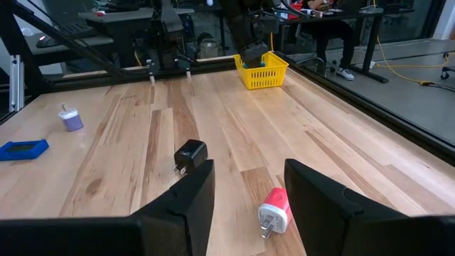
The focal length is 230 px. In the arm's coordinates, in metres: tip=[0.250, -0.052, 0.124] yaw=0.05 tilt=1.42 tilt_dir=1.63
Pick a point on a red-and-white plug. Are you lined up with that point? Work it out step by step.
Red-and-white plug: pixel (274, 212)
Going straight down, the gripper lands: below the image
Gap right in the image ≈ 0.022 m
Gap up in the image ≈ 0.066 m
Image right, in the arm's axes = (cos(yaw), sin(yaw)) = (cos(0.05), sin(0.05)) = (0.999, 0.050)
Image up, in the arm's axes = (-sin(yaw), cos(yaw)) = (-0.050, 0.999)
Move = gap right × image right + gap up × image up = 0.022 × (0.999, 0.050) + 0.066 × (-0.050, 0.999) = (0.019, 0.067) m
New position = tip + move = (0.250, -0.052) + (0.019, 0.067) = (0.269, 0.015) m
Length of the move = √(0.019² + 0.067²) = 0.070 m
Lined up (within 0.02 m)? 0.070 ≥ 0.02, so no
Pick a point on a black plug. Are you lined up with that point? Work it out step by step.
Black plug: pixel (190, 156)
Going straight down, the gripper lands: below the image
Gap right in the image ≈ -0.074 m
Gap up in the image ≈ 0.165 m
Image right, in the arm's axes = (cos(yaw), sin(yaw)) = (cos(0.05), sin(0.05)) = (0.999, 0.050)
Image up, in the arm's axes = (-sin(yaw), cos(yaw)) = (-0.050, 0.999)
Move = gap right × image right + gap up × image up = -0.074 × (0.999, 0.050) + 0.165 × (-0.050, 0.999) = (-0.082, 0.161) m
New position = tip + move = (0.250, -0.052) + (-0.082, 0.161) = (0.168, 0.109) m
Length of the move = √((-0.082)² + 0.161²) = 0.181 m
Lined up (within 0.02 m)? 0.181 ≥ 0.02, so no
